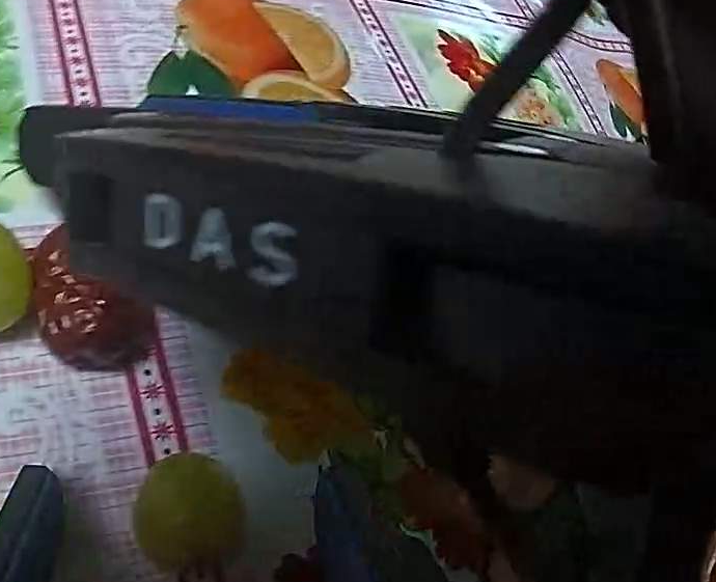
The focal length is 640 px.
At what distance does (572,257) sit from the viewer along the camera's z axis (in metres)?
0.044

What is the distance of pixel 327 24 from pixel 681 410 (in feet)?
0.728

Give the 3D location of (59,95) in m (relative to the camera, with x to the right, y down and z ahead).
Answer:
(-0.080, -0.056, 0.159)

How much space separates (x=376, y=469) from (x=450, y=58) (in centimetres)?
18.4

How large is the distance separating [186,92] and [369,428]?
11.1 centimetres

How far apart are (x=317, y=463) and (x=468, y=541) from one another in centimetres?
4.7

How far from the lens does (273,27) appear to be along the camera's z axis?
216mm

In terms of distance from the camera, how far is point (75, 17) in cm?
17.5

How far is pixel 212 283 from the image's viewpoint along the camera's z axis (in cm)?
6.1

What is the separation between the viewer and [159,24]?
0.190 m

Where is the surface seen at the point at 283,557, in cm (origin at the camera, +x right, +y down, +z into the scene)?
(-1.4, 5.8, 13.1)

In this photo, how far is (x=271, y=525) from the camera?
0.133m

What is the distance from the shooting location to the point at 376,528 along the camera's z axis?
0.100 meters

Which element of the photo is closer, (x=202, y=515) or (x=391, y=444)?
(x=202, y=515)

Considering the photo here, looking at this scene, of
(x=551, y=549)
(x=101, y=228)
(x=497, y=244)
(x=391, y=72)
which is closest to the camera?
(x=497, y=244)

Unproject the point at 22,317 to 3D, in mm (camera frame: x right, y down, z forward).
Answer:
(-68, 5, 118)

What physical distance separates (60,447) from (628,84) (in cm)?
36.6

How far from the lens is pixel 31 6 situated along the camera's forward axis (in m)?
0.169

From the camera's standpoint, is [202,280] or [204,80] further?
[204,80]

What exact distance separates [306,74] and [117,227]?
0.526ft

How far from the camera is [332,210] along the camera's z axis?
5.2 cm

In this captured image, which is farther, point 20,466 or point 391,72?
point 391,72

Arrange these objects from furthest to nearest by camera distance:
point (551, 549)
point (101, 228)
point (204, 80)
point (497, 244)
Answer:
point (204, 80) > point (551, 549) > point (101, 228) > point (497, 244)
